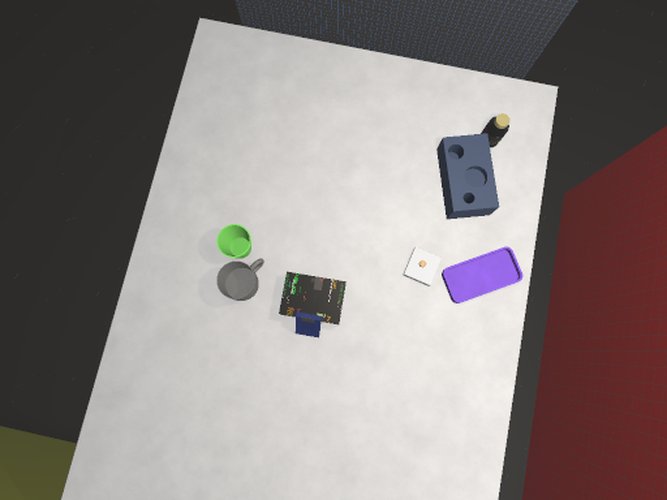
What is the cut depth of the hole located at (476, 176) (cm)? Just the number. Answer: 2.0
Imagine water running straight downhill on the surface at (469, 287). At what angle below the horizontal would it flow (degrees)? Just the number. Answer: 1
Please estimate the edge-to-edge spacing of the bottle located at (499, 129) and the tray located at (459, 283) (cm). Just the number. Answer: 24.3
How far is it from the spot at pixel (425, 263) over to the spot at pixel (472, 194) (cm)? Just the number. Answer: 18.3
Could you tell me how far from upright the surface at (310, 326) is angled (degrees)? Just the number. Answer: 26
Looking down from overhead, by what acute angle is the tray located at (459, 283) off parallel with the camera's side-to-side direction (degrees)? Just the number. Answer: 20
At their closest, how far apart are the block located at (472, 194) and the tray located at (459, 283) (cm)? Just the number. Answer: 8.2
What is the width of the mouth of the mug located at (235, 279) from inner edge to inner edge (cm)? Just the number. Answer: 7.9
